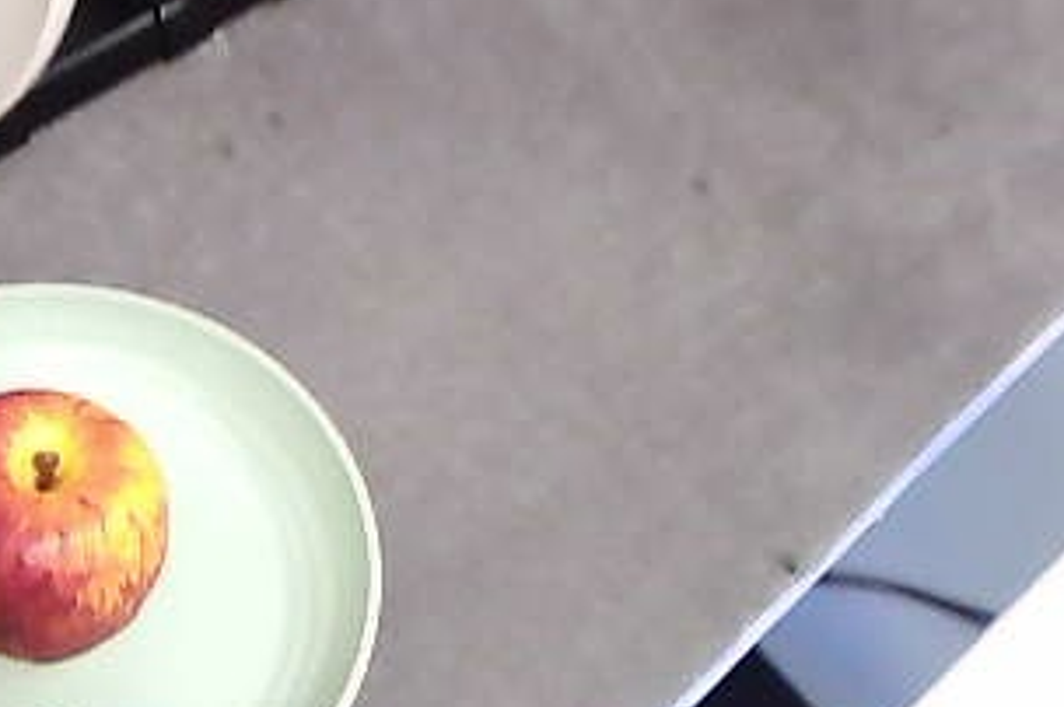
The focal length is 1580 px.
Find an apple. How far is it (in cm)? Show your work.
Position in the image: (36, 491)
Opposite edges: (36, 390), (36, 659)
Size in the image = 659 − 390 = 269 px
Physical size ≈ 7.6 cm
Depth = focal length × physical size / size in the image = 1580 × 7.6 / 269 = 44.6 cm
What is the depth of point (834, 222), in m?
0.61
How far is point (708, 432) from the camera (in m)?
0.55
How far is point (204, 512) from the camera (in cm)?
50.1
